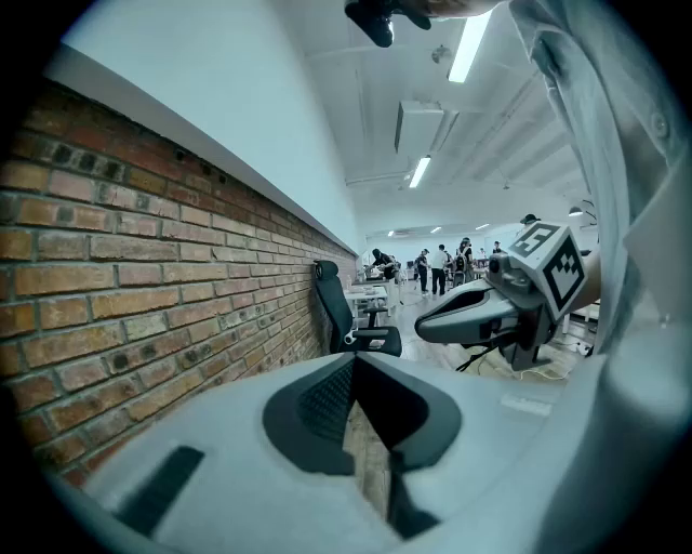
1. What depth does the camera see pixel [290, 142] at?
74 centimetres
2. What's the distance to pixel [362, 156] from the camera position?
268 centimetres
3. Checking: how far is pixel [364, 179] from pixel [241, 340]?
348 centimetres
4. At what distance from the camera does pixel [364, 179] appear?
310 centimetres
